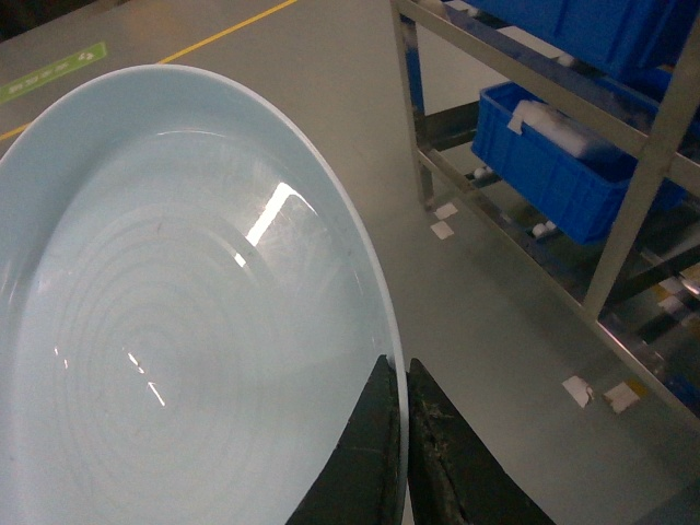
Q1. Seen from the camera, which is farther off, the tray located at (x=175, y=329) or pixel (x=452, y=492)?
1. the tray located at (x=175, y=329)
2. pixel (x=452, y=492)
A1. 1

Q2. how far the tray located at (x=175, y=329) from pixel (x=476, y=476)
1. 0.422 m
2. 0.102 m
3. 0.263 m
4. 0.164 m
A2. 2

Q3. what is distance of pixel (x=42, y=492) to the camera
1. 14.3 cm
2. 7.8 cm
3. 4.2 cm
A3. 1

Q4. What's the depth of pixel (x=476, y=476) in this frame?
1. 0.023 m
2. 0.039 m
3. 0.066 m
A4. 3

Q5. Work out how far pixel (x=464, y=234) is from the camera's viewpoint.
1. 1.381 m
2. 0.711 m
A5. 1

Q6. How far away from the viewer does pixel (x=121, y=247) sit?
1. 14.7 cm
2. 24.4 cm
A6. 1

